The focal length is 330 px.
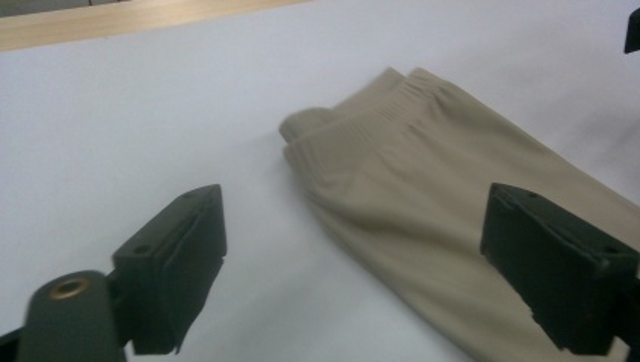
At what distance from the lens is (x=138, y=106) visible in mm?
214

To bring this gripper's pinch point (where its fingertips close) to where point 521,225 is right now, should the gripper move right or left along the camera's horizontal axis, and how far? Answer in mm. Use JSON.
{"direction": "right", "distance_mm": 39}

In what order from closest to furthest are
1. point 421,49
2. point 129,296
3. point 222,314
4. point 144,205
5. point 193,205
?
point 129,296, point 193,205, point 222,314, point 144,205, point 421,49

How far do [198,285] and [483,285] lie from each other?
144 mm

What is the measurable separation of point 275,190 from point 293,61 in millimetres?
128

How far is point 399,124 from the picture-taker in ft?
0.732

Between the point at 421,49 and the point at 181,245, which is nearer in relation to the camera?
the point at 181,245

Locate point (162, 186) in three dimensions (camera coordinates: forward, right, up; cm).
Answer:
(18.0, -8.7, -0.3)

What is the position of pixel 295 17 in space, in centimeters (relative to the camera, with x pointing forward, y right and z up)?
(30.6, -2.4, 15.4)

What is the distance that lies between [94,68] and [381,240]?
230mm

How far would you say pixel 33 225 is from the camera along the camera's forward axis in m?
0.159

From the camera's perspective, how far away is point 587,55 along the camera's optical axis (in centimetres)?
32.9

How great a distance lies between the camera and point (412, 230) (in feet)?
0.575

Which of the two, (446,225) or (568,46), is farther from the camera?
(568,46)

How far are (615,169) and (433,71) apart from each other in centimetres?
14.9

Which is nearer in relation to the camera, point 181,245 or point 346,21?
point 181,245

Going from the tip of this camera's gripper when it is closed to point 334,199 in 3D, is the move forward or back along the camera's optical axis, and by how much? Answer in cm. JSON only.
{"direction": "forward", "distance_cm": 6.6}

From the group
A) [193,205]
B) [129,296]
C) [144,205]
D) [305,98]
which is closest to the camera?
[129,296]

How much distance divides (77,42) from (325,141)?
0.681 feet

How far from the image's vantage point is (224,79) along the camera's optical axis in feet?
0.790

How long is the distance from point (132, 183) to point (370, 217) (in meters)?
0.132

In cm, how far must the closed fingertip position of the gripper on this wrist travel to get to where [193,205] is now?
5.2

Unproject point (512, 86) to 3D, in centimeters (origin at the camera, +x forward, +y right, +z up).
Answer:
(27.9, 16.5, 8.1)

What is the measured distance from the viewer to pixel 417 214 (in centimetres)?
18.0

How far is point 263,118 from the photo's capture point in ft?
0.723

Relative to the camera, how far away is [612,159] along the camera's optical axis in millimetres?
238

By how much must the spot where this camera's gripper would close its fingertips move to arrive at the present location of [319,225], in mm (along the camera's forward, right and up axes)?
(63, -10, -16)
